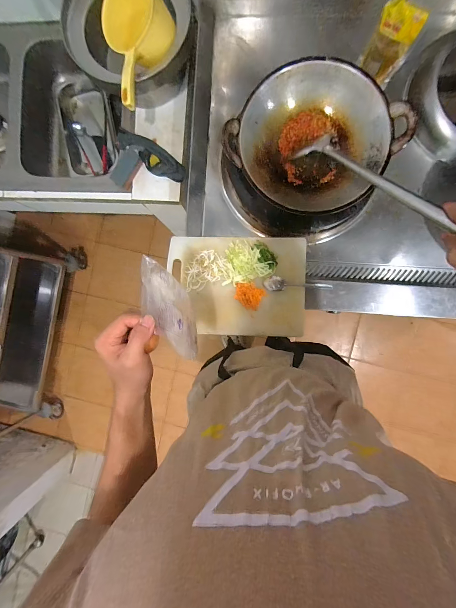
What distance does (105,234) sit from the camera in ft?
4.760

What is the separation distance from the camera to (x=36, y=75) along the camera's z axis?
30.71 inches

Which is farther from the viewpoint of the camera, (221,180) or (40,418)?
(40,418)

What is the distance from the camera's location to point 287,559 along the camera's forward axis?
0.150 m

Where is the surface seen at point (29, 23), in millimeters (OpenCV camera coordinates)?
(-600, -850, 800)

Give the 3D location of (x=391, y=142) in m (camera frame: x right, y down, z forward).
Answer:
(0.352, -0.348, 0.570)

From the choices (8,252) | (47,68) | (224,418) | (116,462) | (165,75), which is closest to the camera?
(224,418)

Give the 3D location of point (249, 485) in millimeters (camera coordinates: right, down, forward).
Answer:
(16, 138, 201)

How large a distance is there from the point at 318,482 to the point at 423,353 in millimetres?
1503

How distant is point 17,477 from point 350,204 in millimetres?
1549

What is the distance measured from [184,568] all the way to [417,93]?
3.072 ft

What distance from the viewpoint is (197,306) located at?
0.655m

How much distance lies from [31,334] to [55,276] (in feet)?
0.953

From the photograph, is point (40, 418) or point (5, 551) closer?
point (5, 551)

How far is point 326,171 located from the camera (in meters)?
0.642

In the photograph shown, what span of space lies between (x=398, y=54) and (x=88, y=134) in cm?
86.9

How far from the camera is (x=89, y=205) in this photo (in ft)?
4.425

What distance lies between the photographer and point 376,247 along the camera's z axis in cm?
68.5

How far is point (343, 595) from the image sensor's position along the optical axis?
0.437ft

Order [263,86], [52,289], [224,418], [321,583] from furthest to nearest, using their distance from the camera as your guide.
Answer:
1. [52,289]
2. [263,86]
3. [224,418]
4. [321,583]

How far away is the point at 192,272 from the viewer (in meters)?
0.641

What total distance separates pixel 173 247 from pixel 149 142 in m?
0.317

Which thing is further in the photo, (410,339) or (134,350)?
(410,339)
